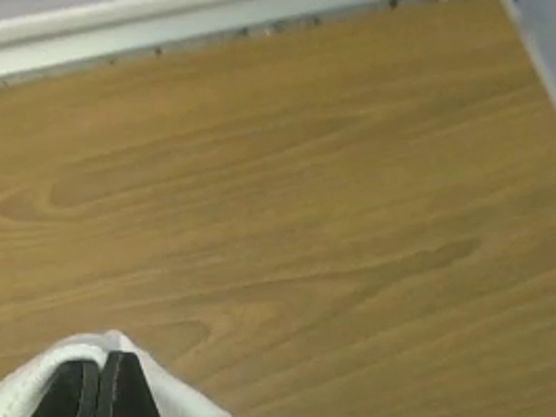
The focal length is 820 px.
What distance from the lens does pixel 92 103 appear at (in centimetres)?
37.7

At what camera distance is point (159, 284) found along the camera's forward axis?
1.148 ft

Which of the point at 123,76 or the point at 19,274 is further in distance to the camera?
the point at 123,76

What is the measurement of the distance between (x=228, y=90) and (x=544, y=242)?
16.6cm

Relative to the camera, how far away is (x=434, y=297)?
0.383m

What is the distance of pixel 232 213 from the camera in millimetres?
373

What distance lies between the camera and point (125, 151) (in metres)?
0.371

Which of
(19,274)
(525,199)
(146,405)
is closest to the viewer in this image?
(146,405)

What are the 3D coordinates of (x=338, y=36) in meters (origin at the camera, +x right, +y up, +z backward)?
(0.029, 0.086, -0.428)

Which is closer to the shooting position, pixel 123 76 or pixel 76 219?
pixel 76 219

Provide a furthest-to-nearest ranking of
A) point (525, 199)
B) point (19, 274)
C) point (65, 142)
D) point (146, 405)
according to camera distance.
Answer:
point (525, 199), point (65, 142), point (19, 274), point (146, 405)

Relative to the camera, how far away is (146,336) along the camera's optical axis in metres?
0.339

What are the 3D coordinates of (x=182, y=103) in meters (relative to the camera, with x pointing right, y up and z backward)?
(-0.046, 0.050, -0.389)

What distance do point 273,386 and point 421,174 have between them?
130mm

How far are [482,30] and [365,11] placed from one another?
0.062m

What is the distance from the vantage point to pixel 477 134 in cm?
42.5

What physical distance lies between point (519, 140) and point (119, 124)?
0.648 ft

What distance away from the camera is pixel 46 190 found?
1.159 feet

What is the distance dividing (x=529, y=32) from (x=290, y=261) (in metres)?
0.209

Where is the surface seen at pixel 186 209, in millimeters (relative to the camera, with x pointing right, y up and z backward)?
(-42, -1, -368)

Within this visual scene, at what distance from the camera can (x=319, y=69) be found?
417 millimetres

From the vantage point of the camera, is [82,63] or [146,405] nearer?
[146,405]

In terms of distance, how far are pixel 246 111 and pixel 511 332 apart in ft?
0.515
